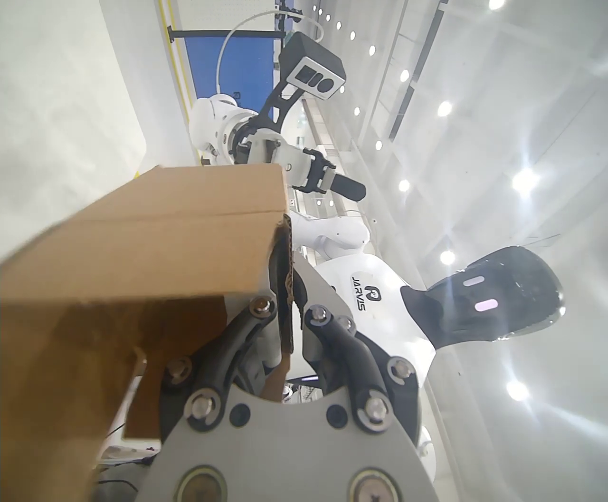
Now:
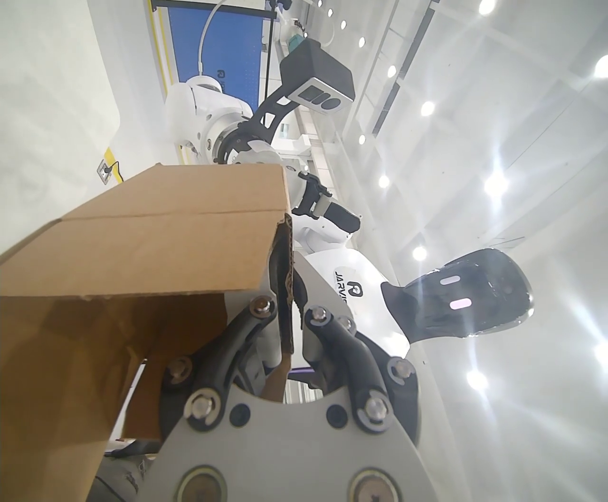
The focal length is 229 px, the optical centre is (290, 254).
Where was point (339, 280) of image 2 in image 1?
[356, 285]
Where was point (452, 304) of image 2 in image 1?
[477, 306]
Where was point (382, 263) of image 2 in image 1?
[406, 269]
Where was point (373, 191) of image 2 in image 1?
[393, 195]
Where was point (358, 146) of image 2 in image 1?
[375, 152]
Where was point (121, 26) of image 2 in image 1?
[143, 59]
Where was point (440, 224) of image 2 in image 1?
[467, 225]
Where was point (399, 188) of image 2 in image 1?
[420, 191]
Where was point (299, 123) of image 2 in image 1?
[314, 134]
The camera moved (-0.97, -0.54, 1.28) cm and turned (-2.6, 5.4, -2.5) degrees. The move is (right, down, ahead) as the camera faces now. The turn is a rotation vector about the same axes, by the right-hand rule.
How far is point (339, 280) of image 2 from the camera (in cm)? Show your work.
In image 1: (356, 285)
Lens distortion: small
Without the rotation = (356, 285) rotated by (2.6, -5.4, 2.5) degrees = (332, 276)
Shift in x = 332 - 339 = -7 px, too small to triangulate
Depth ≈ 43.3 cm
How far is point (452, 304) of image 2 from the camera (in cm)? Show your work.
In image 1: (477, 306)
Lens distortion: too large to triangulate
Depth ≈ 44.6 cm
